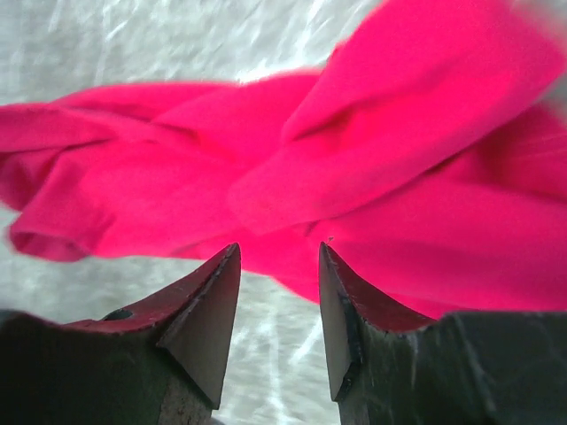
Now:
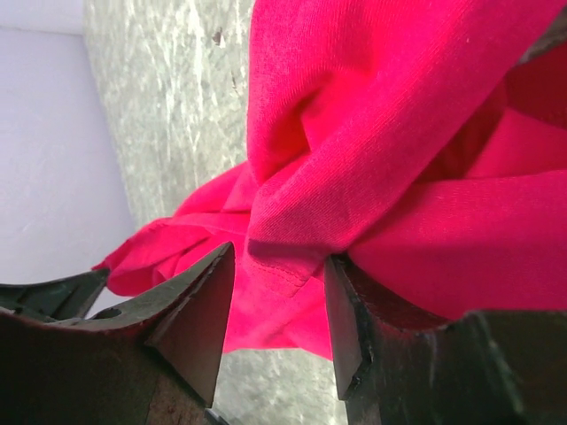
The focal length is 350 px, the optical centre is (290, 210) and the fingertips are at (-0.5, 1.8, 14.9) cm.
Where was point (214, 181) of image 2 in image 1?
[148, 88]
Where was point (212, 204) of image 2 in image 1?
[138, 110]
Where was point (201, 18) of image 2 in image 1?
out of view
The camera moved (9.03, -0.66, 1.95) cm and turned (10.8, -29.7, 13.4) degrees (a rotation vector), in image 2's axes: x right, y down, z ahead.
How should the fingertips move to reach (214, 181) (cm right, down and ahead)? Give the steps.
Same point in image 1: (148, 88)
Lens distortion: small
Without the rotation = (148, 88) rotated by (-10.8, 29.7, -13.4) degrees = (323, 177)
Disparity in x = 323 - 214 = 109 px
Pixels from centre = 323 - 290 = 33 px
Depth = (focal length · move right - pixels from centre · move ahead) / disparity = (350 · 9.03 - 33 · 1.95) / 109 = (3160.5 - 64.35) / 109 = 3096.15 / 109 = 28.4 cm
Right of the camera = (x - centre x) · depth / focal length = (214 - 290) · 28.4 / 350 = -6.2 cm
Down from the camera = (y - centre y) · depth / focal length = (181 - 210) · 28.4 / 350 = -2.4 cm
From the fingertips = (right, down, depth) - fingertips = (-6.2, -2.4, 28.4) - (-0.5, 1.8, 14.9) = (-5.7, -4.2, 13.5) cm
If I closed now, would that point be between the fingertips? no
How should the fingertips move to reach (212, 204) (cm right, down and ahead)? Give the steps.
Same point in image 1: (138, 110)
Lens distortion: small
Without the rotation = (138, 110) rotated by (-10.8, 29.7, -13.4) degrees = (319, 198)
Disparity in x = 319 - 212 = 107 px
Pixels from centre = 319 - 290 = 29 px
Depth = (focal length · move right - pixels from centre · move ahead) / disparity = (350 · 9.03 - 29 · 1.95) / 107 = (3160.5 - 56.55) / 107 = 3103.95 / 107 = 29.0 cm
Right of the camera = (x - centre x) · depth / focal length = (212 - 290) · 29.0 / 350 = -6.5 cm
Down from the camera = (y - centre y) · depth / focal length = (204 - 210) · 29.0 / 350 = -0.5 cm
From the fingertips = (right, down, depth) - fingertips = (-6.5, -0.5, 29.0) - (-0.5, 1.8, 14.9) = (-6.0, -2.3, 14.1) cm
If I closed now, would that point be between the fingertips? no
